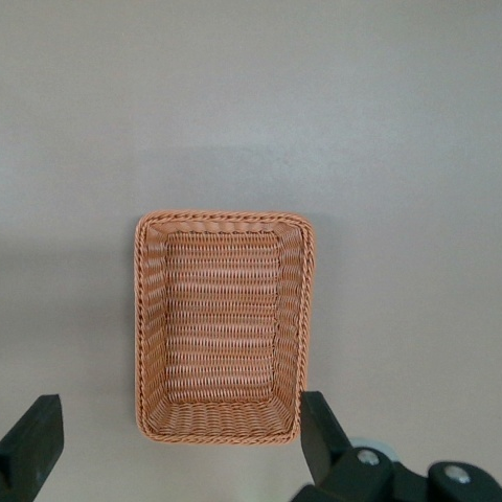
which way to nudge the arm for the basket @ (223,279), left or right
right
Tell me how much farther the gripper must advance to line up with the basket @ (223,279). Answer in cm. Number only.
44.2
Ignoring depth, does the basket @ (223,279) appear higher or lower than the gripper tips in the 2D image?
higher
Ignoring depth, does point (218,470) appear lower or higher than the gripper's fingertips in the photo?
lower
